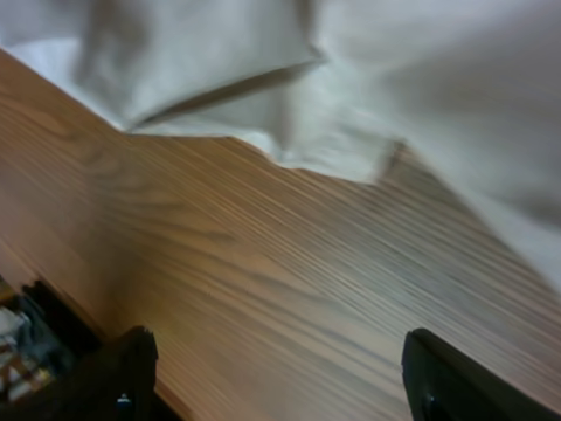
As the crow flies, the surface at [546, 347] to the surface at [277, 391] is 16.8 centimetres.
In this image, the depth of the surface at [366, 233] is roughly 19.7 centimetres.
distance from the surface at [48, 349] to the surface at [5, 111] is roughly 24.0 centimetres
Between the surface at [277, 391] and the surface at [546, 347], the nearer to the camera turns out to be the surface at [546, 347].
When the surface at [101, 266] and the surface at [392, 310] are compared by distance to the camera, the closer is the surface at [392, 310].
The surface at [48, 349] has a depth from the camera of 38.2 centimetres.
